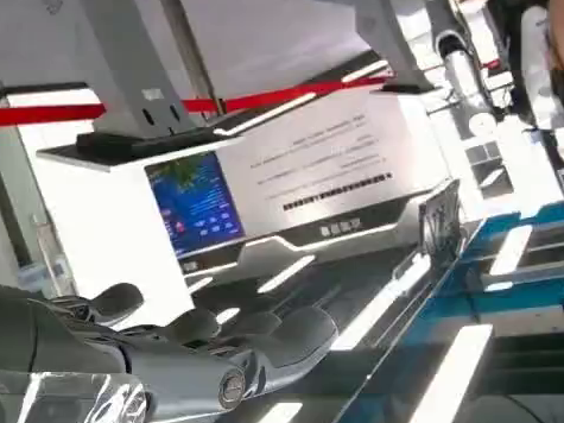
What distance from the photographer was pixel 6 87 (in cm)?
298.4

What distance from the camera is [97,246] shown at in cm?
330.9

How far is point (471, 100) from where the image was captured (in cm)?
182.8

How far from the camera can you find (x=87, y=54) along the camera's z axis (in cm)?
127.5

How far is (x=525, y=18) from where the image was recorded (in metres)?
1.667

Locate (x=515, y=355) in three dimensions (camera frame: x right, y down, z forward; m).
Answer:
(1.403, 0.880, 3.442)

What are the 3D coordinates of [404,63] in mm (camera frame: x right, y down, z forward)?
(713, -888, 3186)

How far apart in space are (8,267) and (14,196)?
536mm

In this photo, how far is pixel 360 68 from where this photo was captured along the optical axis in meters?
6.763

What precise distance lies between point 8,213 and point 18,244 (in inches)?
9.34

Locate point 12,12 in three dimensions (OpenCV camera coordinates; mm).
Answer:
(-1259, -933, 2194)

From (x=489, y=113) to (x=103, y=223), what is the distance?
2.500 m

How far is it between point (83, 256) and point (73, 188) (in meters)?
0.458

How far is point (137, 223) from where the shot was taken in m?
3.643

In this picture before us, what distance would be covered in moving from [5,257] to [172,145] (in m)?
2.760

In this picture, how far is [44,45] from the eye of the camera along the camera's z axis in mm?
2669

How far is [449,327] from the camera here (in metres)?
4.503
